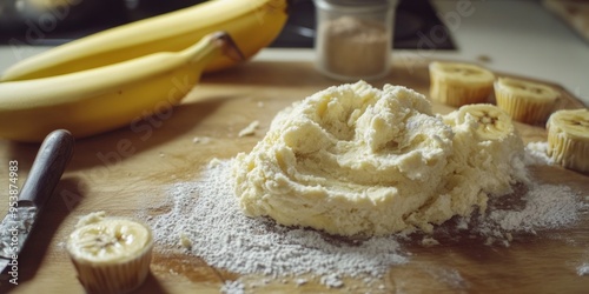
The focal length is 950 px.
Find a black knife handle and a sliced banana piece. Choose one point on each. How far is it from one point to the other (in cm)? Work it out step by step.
Black knife handle: pixel (47, 168), depth ≈ 44.3 cm
Sliced banana piece: pixel (460, 84), depth ≈ 54.2 cm
Gap across the image ≈ 21.5 cm
Depth gap = 54.2 - 44.3 = 9.9 cm
Total distance = sqrt(gap across the image^2 + depth gap^2) = sqrt(21.5^2 + 9.9^2) = 23.7 cm
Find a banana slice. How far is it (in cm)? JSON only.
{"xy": [485, 121], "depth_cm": 48.6}
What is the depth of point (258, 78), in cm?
59.2
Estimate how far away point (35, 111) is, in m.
0.481
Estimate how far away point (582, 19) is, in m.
0.690
